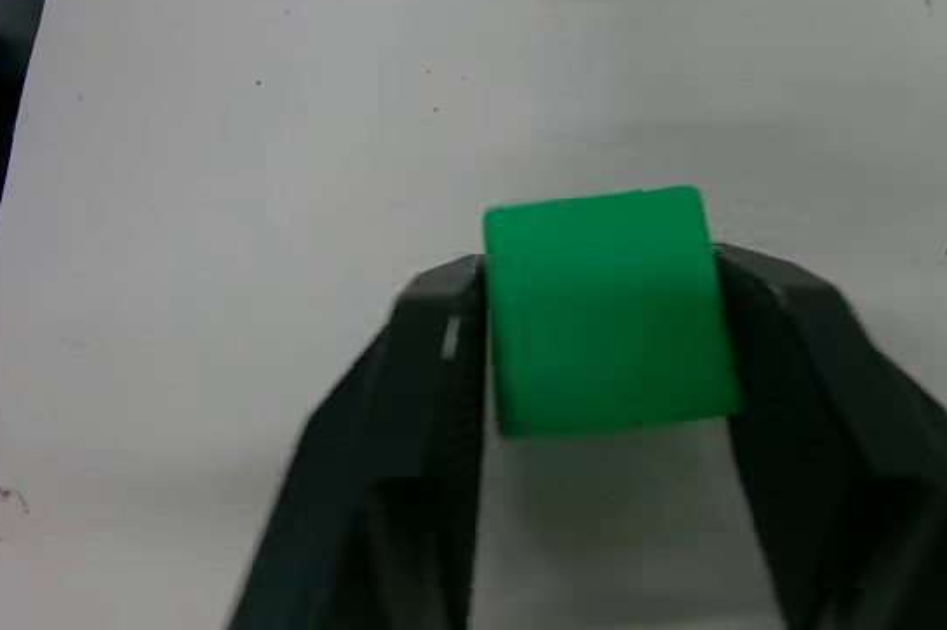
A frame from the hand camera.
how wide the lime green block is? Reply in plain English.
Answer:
The lime green block: about 2.8 centimeters.
